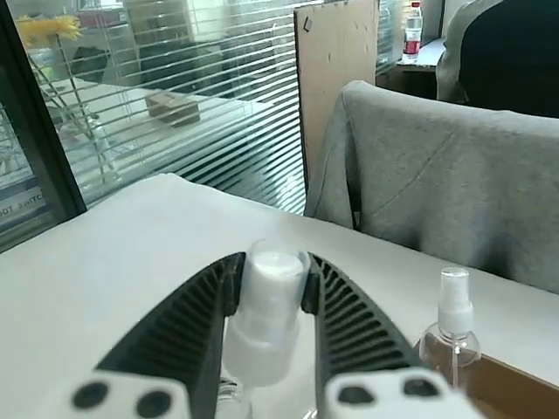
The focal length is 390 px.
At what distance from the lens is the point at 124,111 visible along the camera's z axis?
78.2cm

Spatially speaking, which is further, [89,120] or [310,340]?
[89,120]

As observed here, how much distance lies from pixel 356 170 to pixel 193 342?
1.577ft

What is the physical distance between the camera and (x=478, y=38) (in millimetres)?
713

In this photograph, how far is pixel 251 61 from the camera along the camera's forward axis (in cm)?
100.6

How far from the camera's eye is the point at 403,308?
0.43 m

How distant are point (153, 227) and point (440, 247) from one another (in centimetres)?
43.1

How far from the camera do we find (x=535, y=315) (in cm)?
40.7

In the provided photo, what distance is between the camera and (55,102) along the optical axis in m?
0.67

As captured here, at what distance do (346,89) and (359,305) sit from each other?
453 mm

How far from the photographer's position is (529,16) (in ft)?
2.14

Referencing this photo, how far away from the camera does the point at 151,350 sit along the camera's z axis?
85 millimetres

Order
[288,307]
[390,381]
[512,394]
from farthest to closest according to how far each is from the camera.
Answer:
[512,394], [288,307], [390,381]

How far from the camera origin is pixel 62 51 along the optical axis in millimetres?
668

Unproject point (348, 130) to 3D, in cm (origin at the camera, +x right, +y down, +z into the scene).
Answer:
(8.1, -10.6, 52.3)

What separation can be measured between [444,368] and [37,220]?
687 millimetres

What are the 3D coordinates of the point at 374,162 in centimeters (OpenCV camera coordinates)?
(11.2, -6.1, 50.8)

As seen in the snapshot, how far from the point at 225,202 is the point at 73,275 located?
0.25 metres

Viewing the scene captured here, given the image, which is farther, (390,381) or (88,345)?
(88,345)

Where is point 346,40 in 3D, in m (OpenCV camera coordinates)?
(0.170, -0.492, 1.148)

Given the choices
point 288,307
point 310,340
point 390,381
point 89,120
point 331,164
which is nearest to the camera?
point 390,381

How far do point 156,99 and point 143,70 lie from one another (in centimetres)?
6.4

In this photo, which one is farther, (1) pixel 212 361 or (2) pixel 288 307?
(2) pixel 288 307
